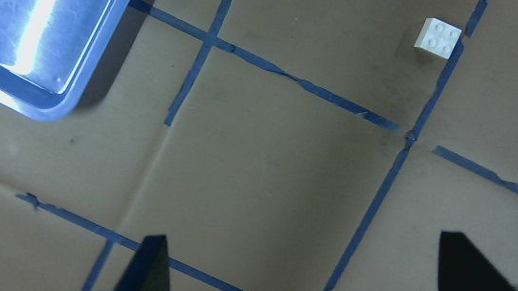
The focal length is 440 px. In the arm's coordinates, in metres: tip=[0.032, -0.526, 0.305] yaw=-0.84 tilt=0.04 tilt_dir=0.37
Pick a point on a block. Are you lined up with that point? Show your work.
Block: pixel (439, 35)
Going straight down, the gripper lands at: (277, 120)
Offset right in the picture ≈ 0.162 m
Offset up in the picture ≈ 0.085 m
Picture right, in the arm's axes = (cos(yaw), sin(yaw)) = (cos(-0.84), sin(-0.84)) = (0.667, -0.745)
Picture up, in the arm's axes = (-sin(yaw), cos(yaw)) = (0.745, 0.667)
Move = offset right * picture right + offset up * picture up = 0.162 * (0.667, -0.745) + 0.085 * (0.745, 0.667) = (0.171, -0.064) m
Target = tip + move = (0.032, -0.526) + (0.171, -0.064) = (0.203, -0.590) m
Length of the move = sqrt(0.171^2 + (-0.064)^2) = 0.183 m
Lined up (within 0.02 m)? 0.183 >= 0.02, so no
